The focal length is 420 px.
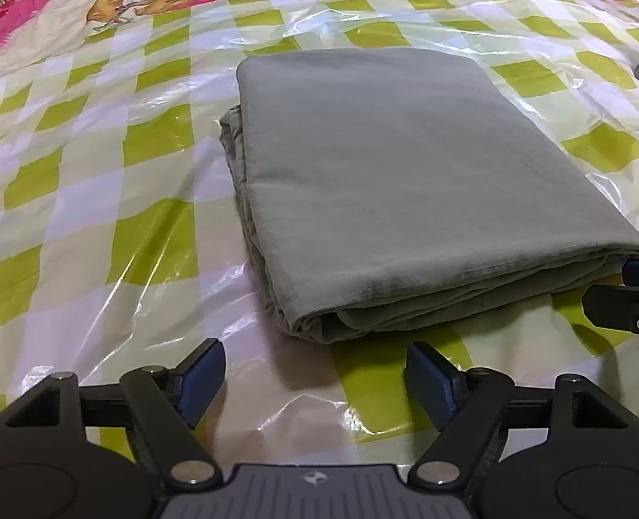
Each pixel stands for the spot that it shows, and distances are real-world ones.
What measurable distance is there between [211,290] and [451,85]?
0.721 feet

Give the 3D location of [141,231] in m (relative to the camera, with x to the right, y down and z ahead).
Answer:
(-0.104, -0.016, 0.227)

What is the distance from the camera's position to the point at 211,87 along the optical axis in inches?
12.94

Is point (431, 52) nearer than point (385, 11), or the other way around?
point (431, 52)

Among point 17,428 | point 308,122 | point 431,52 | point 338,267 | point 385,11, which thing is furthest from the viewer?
point 385,11

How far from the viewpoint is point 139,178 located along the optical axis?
0.849 ft

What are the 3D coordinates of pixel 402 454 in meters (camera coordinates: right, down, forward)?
(0.032, 0.073, 0.143)

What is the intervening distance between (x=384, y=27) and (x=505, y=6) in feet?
0.619

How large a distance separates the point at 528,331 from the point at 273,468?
148mm

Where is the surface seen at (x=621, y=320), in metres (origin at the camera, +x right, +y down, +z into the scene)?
(0.123, 0.025, 0.135)

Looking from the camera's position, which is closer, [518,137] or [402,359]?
[402,359]

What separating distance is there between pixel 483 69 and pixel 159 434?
390 mm

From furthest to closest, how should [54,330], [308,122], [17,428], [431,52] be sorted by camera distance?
[431,52], [308,122], [54,330], [17,428]

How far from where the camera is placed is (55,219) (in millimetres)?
241

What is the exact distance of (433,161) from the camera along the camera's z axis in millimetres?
214

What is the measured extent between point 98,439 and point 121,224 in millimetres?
133

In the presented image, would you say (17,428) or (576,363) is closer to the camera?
(17,428)

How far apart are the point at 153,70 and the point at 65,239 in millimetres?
229

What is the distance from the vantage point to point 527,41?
36.6cm

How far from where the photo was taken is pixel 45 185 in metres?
0.266

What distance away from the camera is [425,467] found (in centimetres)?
6.1

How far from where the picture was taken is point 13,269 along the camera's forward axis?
0.709ft

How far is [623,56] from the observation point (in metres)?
0.364
